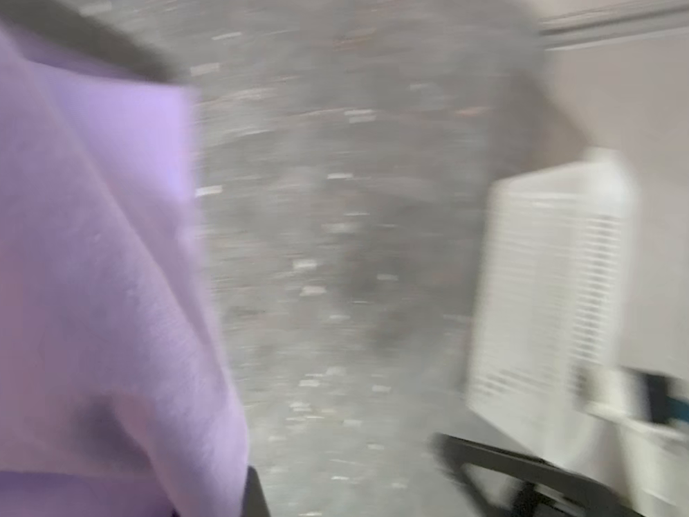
As far as I can tell, point column 569, row 230 is 23 inches from the camera.
Straight-line distance, point column 342, row 153 to point column 256, row 280: 5 inches.
Comparing how far point column 226, row 349 and point column 522, row 298 are from the camera, the farther is point column 522, row 298.
